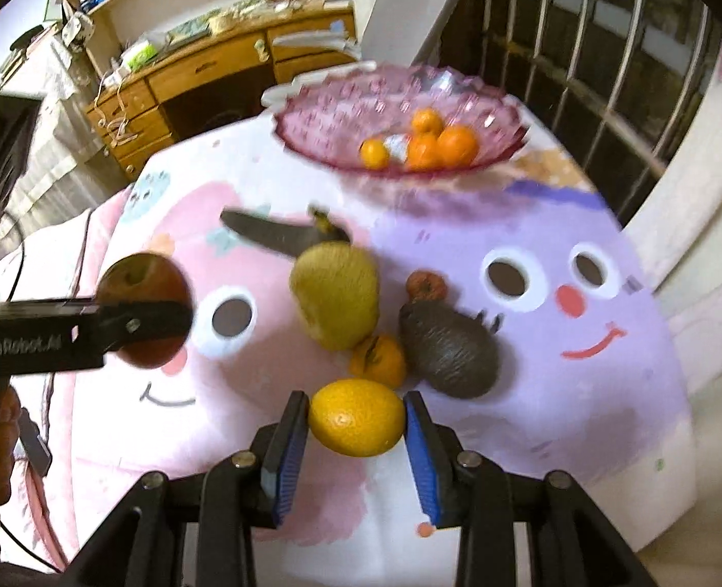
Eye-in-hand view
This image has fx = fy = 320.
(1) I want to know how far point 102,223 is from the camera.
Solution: Roughly 56.4cm.
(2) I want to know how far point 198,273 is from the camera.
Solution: Roughly 29.3cm.
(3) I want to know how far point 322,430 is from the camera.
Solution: Roughly 10.3cm.
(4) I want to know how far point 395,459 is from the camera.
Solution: Roughly 19.6cm.
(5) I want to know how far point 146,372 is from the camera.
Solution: Roughly 24.4cm.
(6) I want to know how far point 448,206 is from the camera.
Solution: Roughly 30.5cm.
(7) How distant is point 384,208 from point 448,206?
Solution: Somewhere around 6.6cm.
